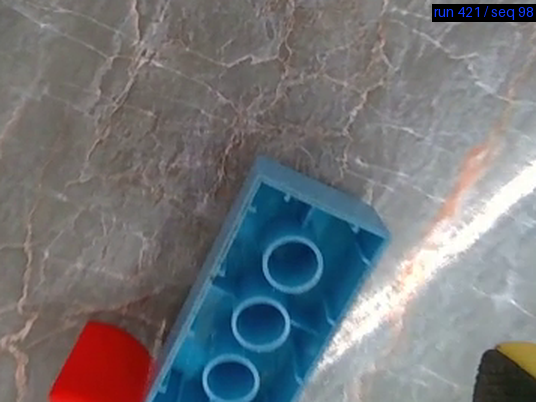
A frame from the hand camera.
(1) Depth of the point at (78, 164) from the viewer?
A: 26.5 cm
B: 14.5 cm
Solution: B
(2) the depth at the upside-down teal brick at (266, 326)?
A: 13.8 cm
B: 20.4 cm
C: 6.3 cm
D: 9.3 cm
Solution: A
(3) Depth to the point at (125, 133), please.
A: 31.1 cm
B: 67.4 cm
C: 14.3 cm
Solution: C
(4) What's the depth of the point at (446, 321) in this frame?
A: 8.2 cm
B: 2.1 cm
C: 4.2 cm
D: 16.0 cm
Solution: D
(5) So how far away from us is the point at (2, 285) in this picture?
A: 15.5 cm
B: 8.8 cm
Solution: A
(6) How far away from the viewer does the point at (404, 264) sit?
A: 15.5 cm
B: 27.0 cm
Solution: A
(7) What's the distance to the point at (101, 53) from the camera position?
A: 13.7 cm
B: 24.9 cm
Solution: A
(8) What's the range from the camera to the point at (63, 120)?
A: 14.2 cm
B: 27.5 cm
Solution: A
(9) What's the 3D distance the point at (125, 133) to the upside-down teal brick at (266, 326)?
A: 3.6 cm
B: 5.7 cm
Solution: B
